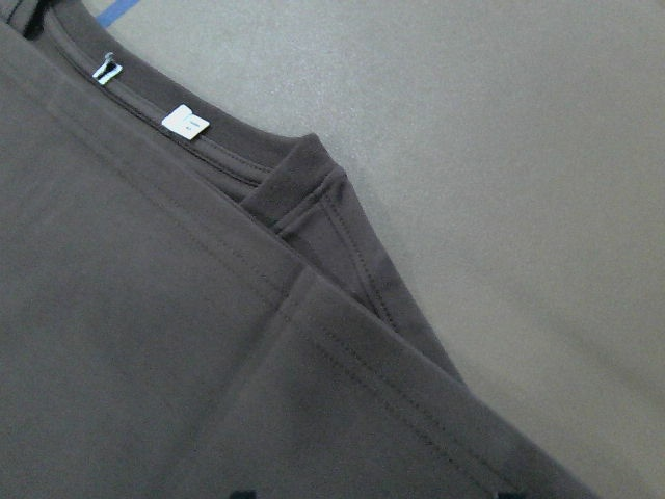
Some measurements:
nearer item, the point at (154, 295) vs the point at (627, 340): The point at (627, 340).
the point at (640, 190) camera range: 17.0 cm.
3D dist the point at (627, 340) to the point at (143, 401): 17.4 cm.
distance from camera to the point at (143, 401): 18.4 cm.
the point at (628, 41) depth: 18.7 cm.
